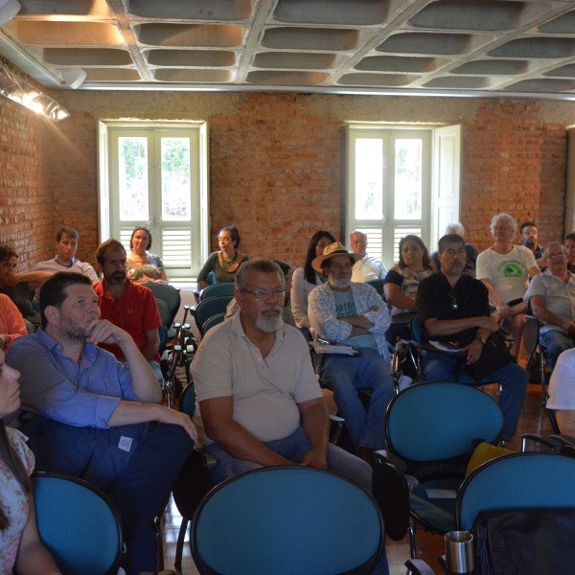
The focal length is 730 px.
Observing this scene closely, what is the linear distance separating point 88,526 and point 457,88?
861 centimetres

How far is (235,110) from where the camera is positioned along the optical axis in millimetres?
9680

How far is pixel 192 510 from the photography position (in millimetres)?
2906

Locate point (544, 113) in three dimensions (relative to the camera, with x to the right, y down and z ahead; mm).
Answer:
(3643, -2463, 10320)

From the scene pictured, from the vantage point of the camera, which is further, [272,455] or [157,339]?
[157,339]

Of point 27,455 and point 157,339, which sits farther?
point 157,339

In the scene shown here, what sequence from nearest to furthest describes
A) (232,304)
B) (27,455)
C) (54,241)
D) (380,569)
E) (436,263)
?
(27,455)
(380,569)
(232,304)
(436,263)
(54,241)

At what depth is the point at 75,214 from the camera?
9516mm

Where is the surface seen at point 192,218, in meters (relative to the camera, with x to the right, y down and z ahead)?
(-1.34, -0.98, 10.26)

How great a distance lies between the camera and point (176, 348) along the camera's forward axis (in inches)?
201

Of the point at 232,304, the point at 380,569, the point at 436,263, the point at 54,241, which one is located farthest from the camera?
the point at 54,241

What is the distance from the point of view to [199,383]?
312 centimetres

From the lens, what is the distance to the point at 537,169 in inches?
408

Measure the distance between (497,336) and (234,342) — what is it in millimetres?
2524

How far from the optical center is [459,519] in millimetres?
2268

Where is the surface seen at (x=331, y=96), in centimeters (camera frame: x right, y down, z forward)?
(59, -258, 985)

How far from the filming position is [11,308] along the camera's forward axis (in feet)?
15.0

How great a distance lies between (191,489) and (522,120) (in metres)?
8.81

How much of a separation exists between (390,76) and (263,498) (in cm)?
763

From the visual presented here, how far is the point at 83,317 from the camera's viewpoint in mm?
2973

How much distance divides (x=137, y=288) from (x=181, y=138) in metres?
5.79

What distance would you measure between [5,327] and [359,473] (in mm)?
2553

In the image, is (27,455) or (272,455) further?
(272,455)
